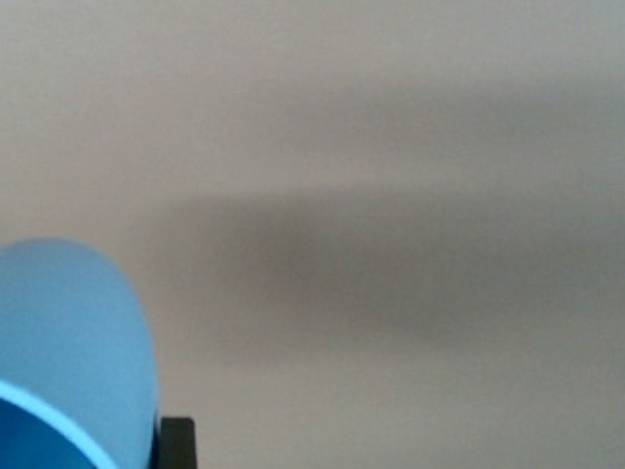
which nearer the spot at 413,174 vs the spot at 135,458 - The spot at 135,458.
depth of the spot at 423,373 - 40.7cm.
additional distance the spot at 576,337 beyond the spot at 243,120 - 5.7cm.
